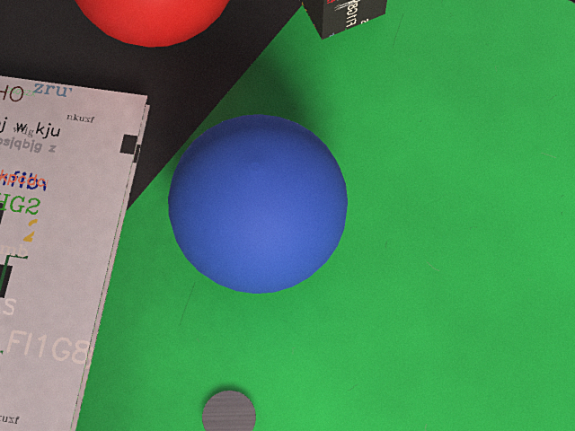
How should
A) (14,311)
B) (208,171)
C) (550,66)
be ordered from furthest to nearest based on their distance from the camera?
1. (550,66)
2. (14,311)
3. (208,171)

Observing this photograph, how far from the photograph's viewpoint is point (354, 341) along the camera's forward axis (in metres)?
0.397

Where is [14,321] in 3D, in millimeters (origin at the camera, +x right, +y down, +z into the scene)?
(-104, 41, 391)

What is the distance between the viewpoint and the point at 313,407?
1.273 ft

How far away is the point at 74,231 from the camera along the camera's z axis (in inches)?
15.93

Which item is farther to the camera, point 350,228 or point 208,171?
point 350,228

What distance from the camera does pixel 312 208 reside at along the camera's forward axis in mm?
356

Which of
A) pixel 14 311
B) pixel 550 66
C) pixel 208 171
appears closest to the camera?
pixel 208 171

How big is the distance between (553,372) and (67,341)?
0.608 feet

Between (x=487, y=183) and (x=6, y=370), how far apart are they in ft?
0.669

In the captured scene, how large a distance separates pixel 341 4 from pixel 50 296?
168mm

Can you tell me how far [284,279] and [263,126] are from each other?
0.055m

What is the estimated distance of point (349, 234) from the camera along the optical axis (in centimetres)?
41.4

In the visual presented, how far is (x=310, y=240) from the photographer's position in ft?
1.177

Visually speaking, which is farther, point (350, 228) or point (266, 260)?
point (350, 228)

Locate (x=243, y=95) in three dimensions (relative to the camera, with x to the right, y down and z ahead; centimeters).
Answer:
(-1.9, -5.1, 43.8)

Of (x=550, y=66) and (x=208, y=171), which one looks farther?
(x=550, y=66)

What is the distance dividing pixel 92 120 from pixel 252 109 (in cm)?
6.7

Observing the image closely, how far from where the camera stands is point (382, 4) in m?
0.442

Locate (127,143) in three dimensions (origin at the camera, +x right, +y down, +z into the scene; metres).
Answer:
(-0.065, -0.030, 0.419)

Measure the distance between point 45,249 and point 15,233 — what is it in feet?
0.045

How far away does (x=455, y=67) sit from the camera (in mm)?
442

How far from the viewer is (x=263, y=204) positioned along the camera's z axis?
1.147 ft
